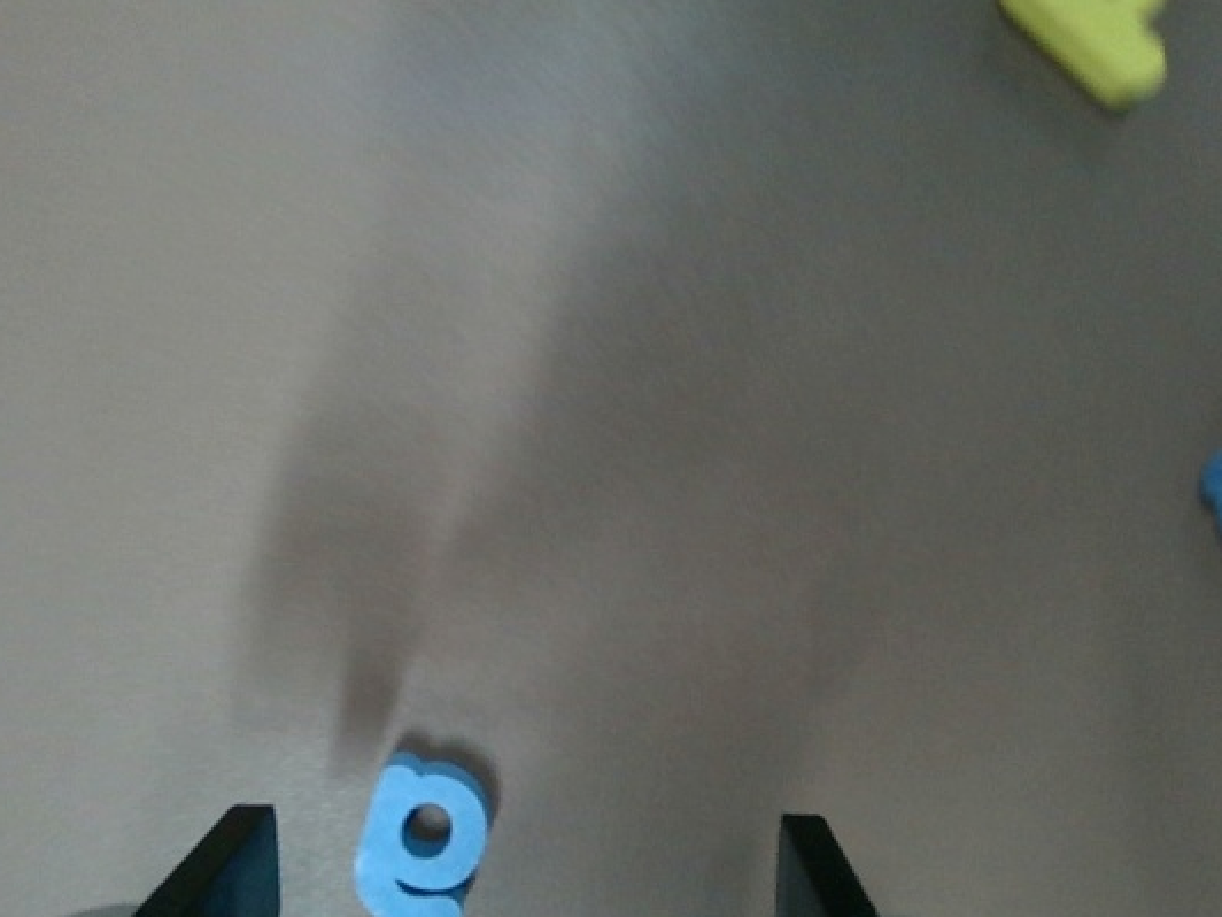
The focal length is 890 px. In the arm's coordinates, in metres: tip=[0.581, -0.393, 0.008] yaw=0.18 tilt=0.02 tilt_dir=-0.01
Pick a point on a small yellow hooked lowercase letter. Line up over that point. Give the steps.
Small yellow hooked lowercase letter: at (1089, 10)
Spot straight below the gripper: (531, 824)
Error right in the image ≈ 0.105 m
Error up in the image ≈ 0.153 m
Image right, in the arm's axes = (cos(yaw), sin(yaw)) = (cos(0.18), sin(0.18)) = (0.984, 0.179)
Image up, in the arm's axes = (-sin(yaw), cos(yaw)) = (-0.179, 0.984)
Move = error right × image right + error up × image up = 0.105 × (0.984, 0.179) + 0.153 × (-0.179, 0.984) = (0.076, 0.169) m
Target = tip + move = (0.581, -0.393) + (0.076, 0.169) = (0.657, -0.224) m
Length of the move = √(0.076² + 0.169²) = 0.185 m
Lined up before the move (within 0.02 m)? 0.185 ≥ 0.02, so no
